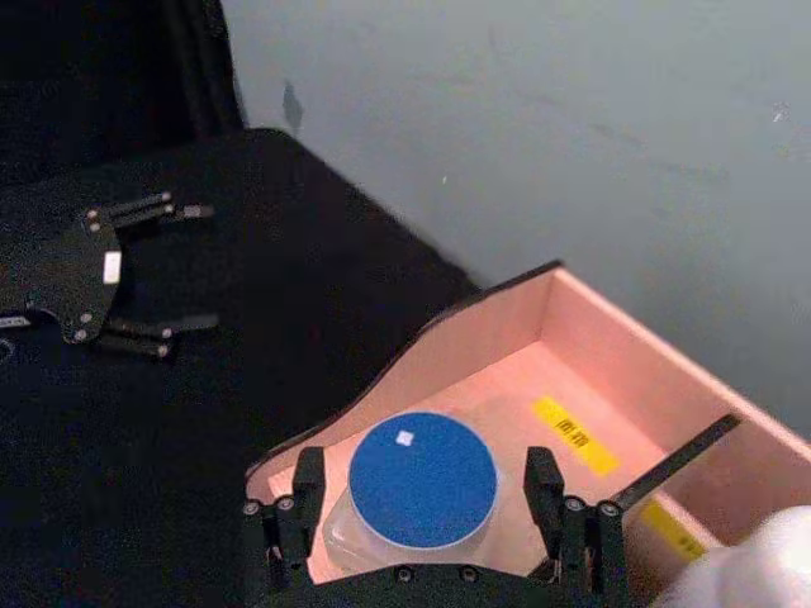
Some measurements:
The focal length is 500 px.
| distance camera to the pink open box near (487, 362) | 28.4 cm. |
